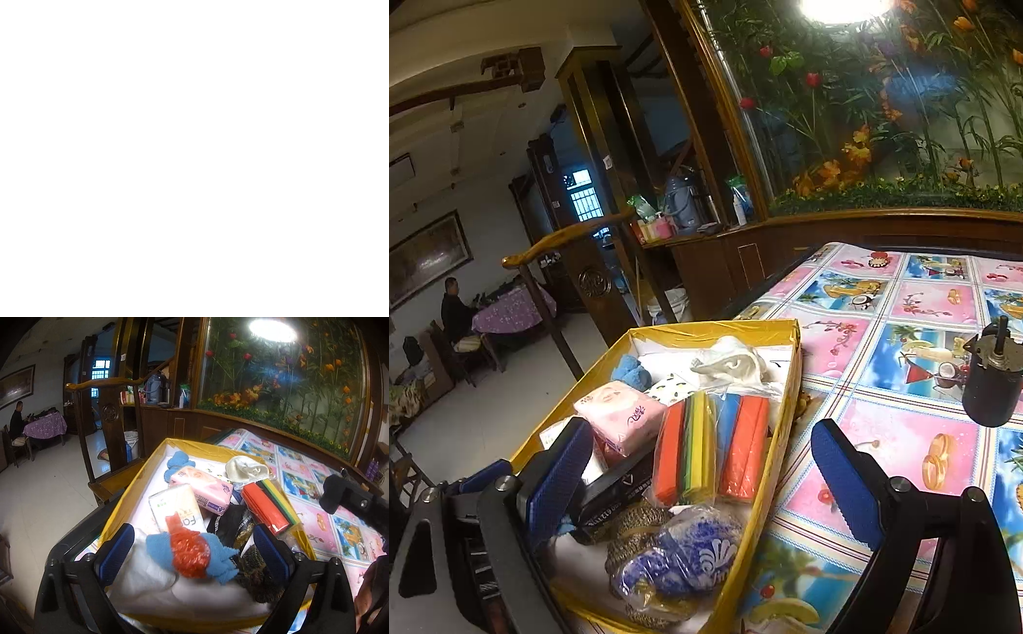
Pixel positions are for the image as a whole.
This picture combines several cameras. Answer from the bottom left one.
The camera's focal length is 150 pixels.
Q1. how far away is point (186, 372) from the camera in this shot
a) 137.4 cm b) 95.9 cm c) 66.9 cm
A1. a

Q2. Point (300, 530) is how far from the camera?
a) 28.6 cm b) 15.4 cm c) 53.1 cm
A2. b

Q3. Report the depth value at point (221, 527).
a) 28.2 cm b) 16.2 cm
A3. b

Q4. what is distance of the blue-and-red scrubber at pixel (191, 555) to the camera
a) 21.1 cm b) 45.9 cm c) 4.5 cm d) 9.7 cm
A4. d

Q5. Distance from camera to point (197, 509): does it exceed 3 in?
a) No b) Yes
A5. b

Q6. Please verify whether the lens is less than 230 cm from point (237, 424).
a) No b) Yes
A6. b

